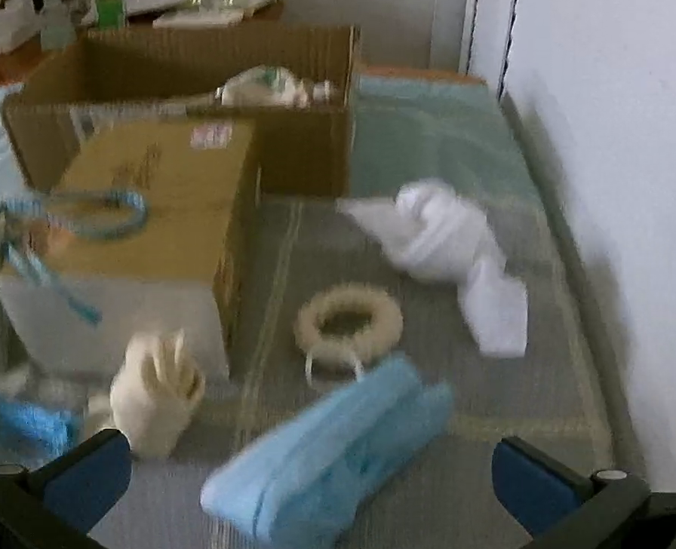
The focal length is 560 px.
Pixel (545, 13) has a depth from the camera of 387 millimeters.
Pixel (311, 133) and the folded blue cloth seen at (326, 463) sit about 195 millimeters from each other.
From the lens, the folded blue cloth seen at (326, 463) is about 164 millimeters away.
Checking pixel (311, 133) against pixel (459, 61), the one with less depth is pixel (311, 133).
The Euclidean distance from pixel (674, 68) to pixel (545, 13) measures 214 millimeters.
